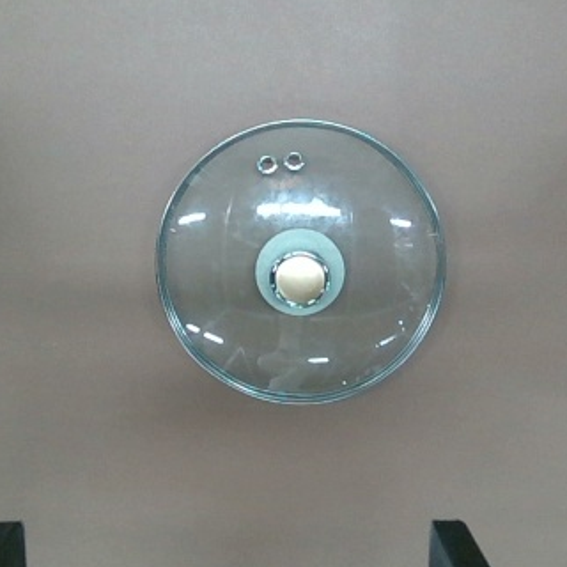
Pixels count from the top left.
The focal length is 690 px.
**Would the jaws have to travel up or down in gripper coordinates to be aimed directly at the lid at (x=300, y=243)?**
The gripper should go up.

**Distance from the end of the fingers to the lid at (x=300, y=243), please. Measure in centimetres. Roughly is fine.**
Something like 39 cm.

